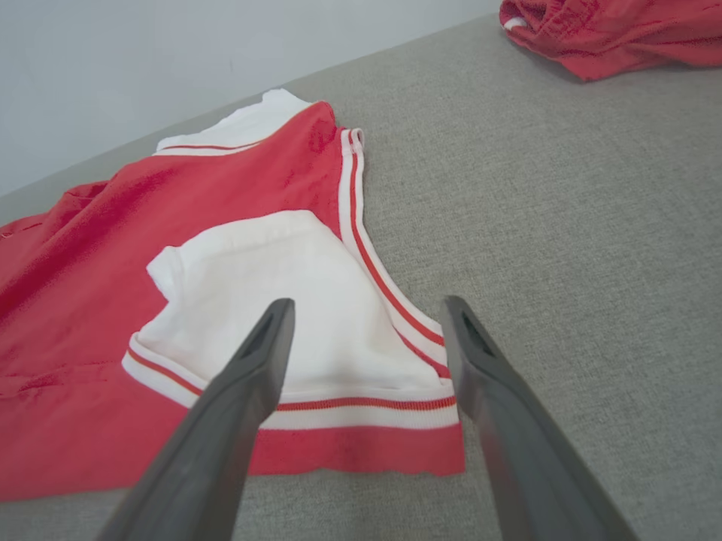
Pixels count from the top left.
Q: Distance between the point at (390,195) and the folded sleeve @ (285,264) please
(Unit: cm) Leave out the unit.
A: 7.7
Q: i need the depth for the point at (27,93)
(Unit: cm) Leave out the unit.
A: 57.4
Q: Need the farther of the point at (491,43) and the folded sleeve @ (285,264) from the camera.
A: point at (491,43)
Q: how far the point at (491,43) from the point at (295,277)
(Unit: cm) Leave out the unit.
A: 28.4
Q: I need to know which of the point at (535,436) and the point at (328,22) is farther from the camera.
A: point at (328,22)
